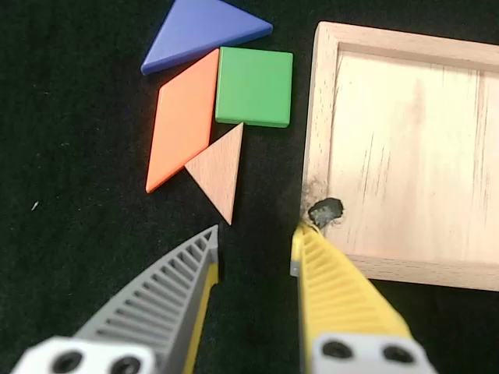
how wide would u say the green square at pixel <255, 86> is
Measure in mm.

Approximately 35 mm.

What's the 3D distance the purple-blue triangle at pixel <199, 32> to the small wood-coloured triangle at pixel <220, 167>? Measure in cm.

Around 6.5 cm, point to point.

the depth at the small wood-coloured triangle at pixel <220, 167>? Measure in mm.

Roughly 160 mm.

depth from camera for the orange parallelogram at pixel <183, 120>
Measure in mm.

162 mm from the camera.

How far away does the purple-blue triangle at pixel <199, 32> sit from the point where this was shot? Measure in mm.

Approximately 168 mm.

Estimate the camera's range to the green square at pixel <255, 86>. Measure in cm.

16.5 cm.

